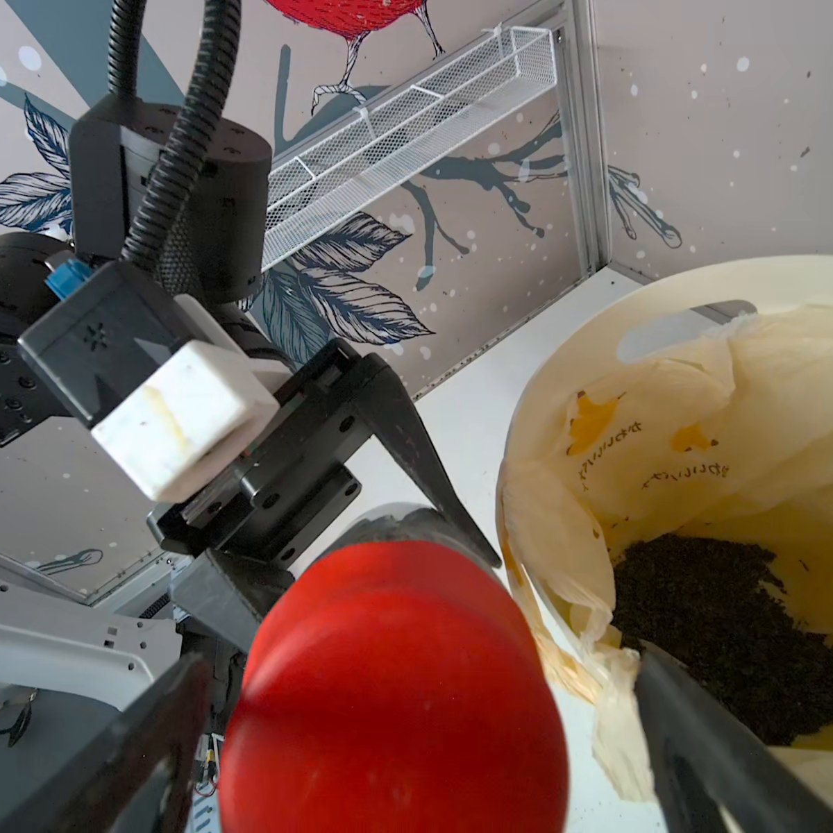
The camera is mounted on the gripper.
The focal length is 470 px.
- How big is the sideways gap from the hand to the red lid at (394, 724), and which way? Give it in cm.
- Probably 0.4 centimetres left.
